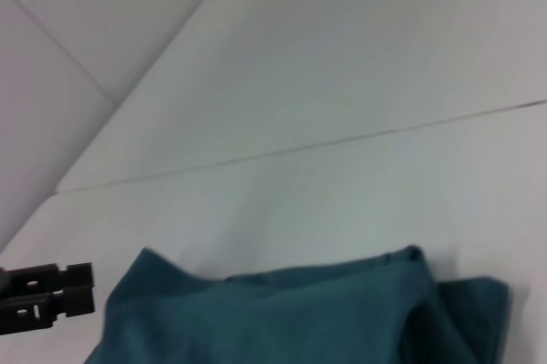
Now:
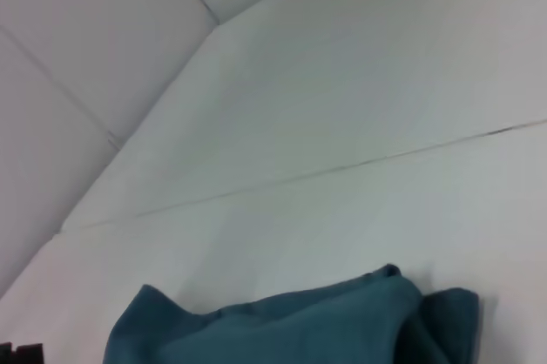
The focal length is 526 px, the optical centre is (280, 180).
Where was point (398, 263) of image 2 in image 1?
[420, 244]
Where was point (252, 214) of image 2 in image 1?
[259, 184]
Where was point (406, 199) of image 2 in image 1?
[427, 177]
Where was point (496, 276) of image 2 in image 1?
[528, 265]
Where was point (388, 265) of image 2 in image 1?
[410, 246]
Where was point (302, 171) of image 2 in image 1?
[314, 142]
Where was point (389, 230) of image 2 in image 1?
[409, 209]
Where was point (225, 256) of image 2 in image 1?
[229, 227]
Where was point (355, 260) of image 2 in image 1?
[371, 239]
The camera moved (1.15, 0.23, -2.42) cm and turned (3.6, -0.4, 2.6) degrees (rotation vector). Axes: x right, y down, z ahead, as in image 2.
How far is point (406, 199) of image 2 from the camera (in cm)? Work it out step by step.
Same point in image 1: (427, 177)
Lens distortion: small
Corrected for the turn = (427, 177) rotated by (-3.6, 0.4, -2.6) degrees = (432, 203)
Disparity in x = 432 - 406 = 26 px
Pixels from centre = 432 - 280 = 152 px
Depth = (focal length · move right - pixels from centre · move ahead) / disparity = (526 · 1.15 - 152 · (-2.42)) / 26 = (604.9 - (-367.84)) / 26 = 972.74 / 26 = 37.4 cm
